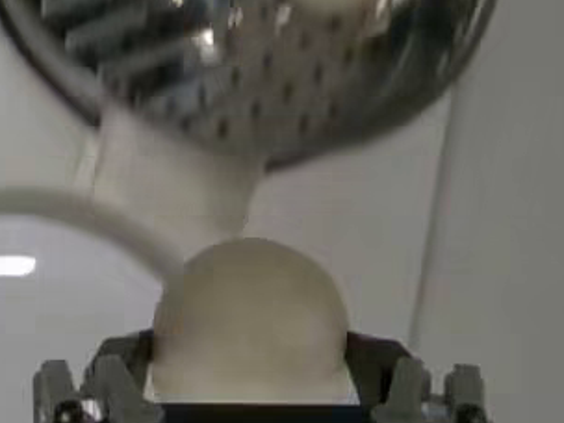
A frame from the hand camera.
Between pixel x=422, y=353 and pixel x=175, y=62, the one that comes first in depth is pixel x=175, y=62.
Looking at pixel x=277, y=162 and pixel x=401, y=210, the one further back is pixel x=401, y=210.
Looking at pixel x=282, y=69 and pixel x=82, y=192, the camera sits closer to pixel x=282, y=69.
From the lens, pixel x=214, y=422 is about 6.2 inches away.
